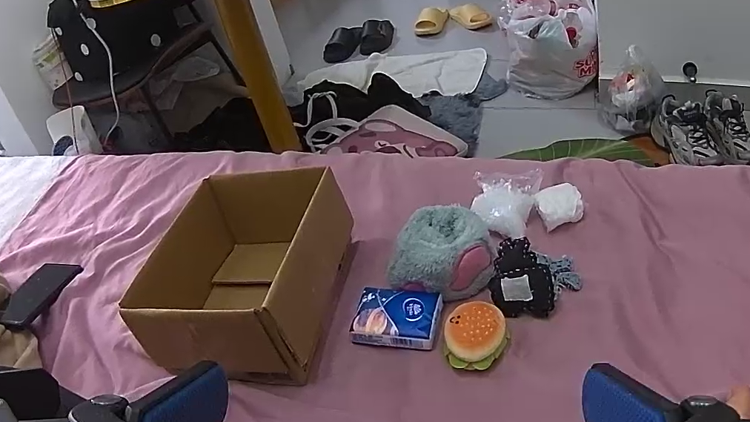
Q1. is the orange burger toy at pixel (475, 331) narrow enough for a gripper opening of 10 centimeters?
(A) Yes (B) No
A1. (A) Yes

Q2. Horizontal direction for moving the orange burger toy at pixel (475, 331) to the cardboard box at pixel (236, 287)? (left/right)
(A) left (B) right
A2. (A) left

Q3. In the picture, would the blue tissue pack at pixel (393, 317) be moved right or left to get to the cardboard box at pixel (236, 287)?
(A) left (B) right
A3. (A) left

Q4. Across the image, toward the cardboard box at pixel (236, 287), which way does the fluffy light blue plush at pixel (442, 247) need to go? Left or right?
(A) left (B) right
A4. (A) left

